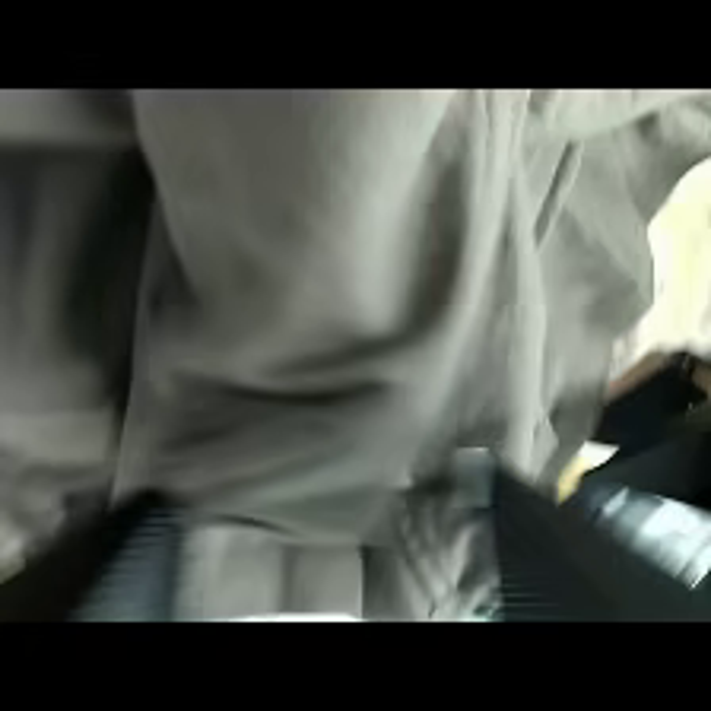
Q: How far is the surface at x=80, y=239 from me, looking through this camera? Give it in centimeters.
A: Around 19.4 cm.
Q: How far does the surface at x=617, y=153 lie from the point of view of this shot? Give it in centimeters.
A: That's 35.0 cm.
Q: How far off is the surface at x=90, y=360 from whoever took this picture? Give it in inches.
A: I'd say 8.2 in.
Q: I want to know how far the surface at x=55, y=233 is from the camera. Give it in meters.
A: 0.189 m, roughly.
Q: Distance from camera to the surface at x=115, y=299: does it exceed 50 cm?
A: No
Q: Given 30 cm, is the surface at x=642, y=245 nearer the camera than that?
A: No
